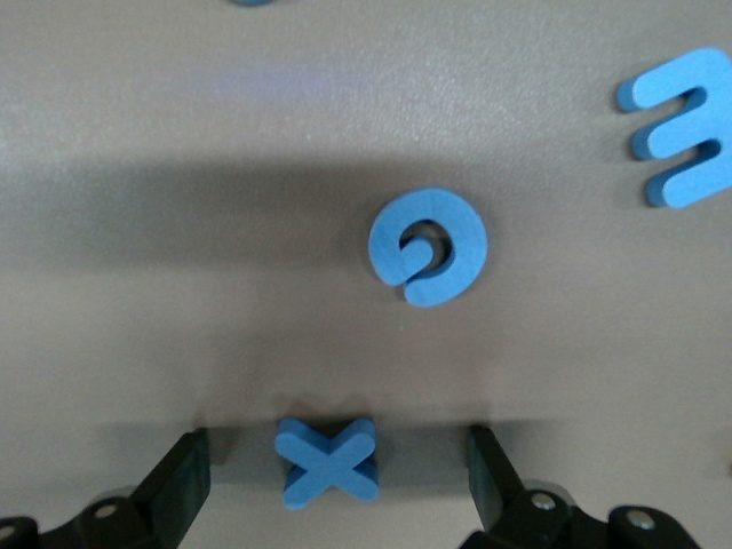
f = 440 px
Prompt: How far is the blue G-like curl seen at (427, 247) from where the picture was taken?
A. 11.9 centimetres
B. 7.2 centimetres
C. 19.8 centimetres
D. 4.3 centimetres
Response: A

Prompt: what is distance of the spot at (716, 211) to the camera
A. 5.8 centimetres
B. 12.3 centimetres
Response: B

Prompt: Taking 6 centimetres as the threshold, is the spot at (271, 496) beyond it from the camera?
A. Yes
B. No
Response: A

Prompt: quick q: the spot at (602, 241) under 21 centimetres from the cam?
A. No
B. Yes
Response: B

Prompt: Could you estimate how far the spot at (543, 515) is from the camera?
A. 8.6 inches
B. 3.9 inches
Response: B

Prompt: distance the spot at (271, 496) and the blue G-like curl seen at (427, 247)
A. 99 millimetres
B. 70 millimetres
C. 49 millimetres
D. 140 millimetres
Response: A

